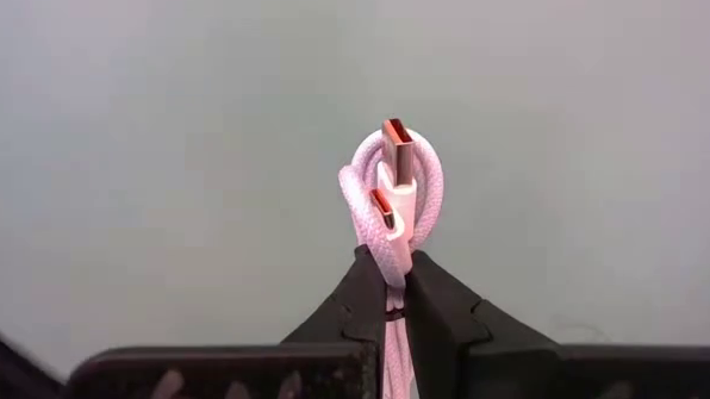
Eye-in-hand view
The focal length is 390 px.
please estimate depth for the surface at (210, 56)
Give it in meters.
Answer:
Roughly 0.129 meters.
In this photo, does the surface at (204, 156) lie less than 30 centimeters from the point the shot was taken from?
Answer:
Yes.
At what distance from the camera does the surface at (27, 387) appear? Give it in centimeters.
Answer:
Roughly 15.0 centimeters.
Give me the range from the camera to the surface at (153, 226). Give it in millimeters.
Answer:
Roughly 143 millimeters.
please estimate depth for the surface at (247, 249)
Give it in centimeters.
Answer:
Roughly 15.3 centimeters.
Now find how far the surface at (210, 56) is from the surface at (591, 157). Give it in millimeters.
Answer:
Roughly 160 millimeters.
